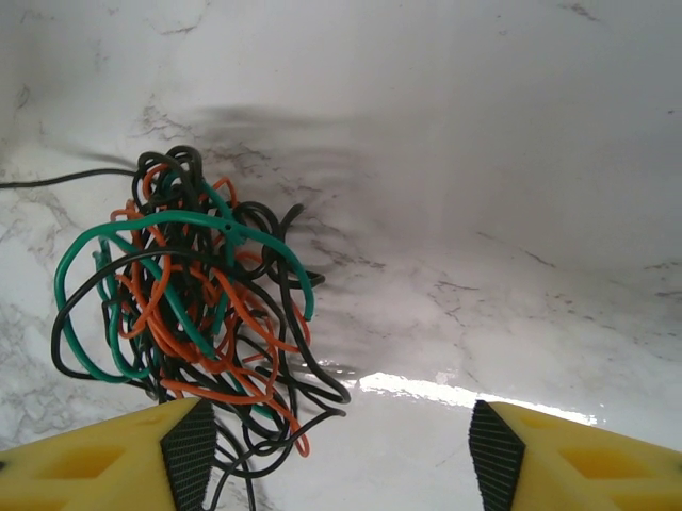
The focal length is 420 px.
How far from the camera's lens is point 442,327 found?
0.14 meters

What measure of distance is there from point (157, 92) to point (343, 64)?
85 mm

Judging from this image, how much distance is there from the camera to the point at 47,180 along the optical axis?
8.35 inches

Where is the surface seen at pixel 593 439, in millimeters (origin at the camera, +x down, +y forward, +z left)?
(31, 72, -43)

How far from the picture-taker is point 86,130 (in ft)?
0.64

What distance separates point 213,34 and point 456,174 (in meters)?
0.11

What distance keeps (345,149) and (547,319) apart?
87mm

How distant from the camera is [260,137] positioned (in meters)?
0.16

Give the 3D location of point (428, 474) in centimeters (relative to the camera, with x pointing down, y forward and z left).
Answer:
(7.9, 15.3, -3.2)

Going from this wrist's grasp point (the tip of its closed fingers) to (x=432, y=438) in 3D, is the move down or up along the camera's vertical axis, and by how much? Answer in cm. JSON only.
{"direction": "down", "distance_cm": 2.9}

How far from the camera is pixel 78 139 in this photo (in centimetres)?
19.9

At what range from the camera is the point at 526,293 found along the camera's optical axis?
0.432 ft

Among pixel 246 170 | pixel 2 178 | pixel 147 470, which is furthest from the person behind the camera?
pixel 2 178

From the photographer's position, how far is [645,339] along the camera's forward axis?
0.397 feet

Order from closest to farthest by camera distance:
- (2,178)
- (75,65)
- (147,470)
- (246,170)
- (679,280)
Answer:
(147,470) → (679,280) → (246,170) → (75,65) → (2,178)

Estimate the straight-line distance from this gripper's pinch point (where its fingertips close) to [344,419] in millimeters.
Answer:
76

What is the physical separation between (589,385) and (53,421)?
0.892 ft

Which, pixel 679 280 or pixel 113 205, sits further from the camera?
pixel 113 205

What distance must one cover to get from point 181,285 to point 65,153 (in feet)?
0.41

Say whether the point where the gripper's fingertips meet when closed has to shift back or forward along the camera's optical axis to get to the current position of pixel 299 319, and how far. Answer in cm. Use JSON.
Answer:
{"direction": "forward", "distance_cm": 5.9}

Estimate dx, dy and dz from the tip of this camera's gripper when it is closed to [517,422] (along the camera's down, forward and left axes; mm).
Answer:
(-5, -16, -32)

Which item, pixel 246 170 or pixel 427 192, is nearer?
pixel 427 192

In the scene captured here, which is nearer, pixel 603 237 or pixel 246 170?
pixel 603 237

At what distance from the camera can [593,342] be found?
12.6 centimetres

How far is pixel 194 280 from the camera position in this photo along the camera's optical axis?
0.439 ft

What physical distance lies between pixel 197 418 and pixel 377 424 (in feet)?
0.30

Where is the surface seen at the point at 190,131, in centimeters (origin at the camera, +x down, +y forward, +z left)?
(-5.3, 17.3, 6.2)
